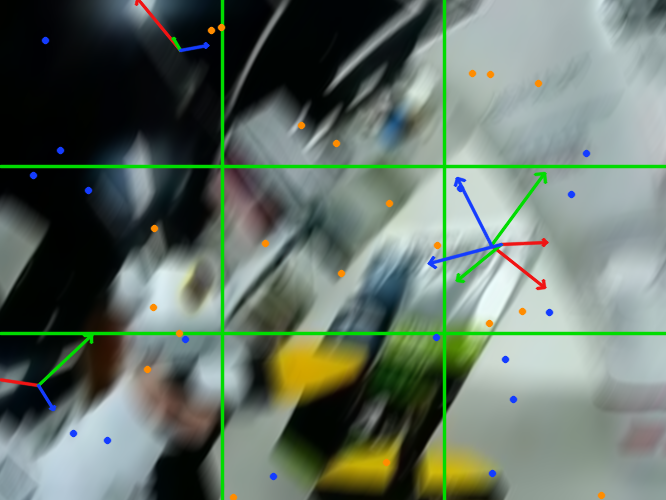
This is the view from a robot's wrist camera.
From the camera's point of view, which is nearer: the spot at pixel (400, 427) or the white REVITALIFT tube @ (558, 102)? the white REVITALIFT tube @ (558, 102)
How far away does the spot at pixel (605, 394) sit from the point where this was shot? 2.4 inches
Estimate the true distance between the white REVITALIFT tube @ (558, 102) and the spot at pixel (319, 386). 6.2 inches
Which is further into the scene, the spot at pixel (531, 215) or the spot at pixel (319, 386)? the spot at pixel (319, 386)
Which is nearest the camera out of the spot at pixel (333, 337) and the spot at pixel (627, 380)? the spot at pixel (627, 380)
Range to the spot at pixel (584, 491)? 3.2 inches
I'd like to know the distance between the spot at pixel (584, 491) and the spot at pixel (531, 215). 5.3 inches
